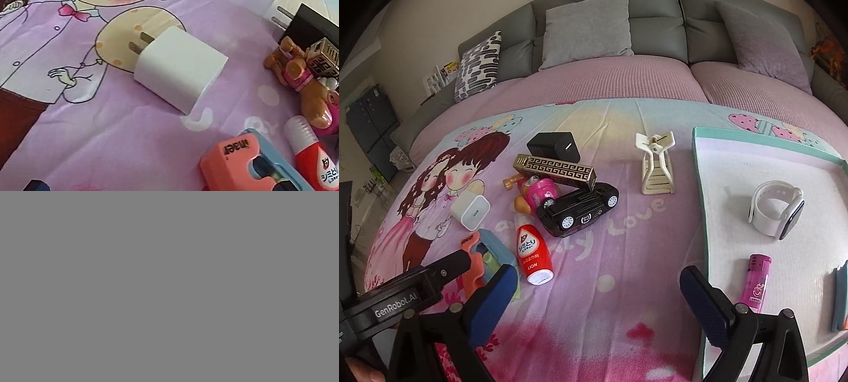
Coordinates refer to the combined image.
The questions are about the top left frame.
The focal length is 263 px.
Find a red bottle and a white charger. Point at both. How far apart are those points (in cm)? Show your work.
Red bottle: at (322, 173), depth ≈ 13.6 cm
White charger: at (180, 75), depth ≈ 14.2 cm
Gap in the image plane ≈ 10.7 cm
Depth gap = 14.2 - 13.6 = 0.6 cm
Total distance = √(gap in the image plane² + depth gap²) = √(10.7² + 0.6²) = 10.7 cm
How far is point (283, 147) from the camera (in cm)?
15.8
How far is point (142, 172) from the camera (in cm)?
13.3
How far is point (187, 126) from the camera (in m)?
0.153
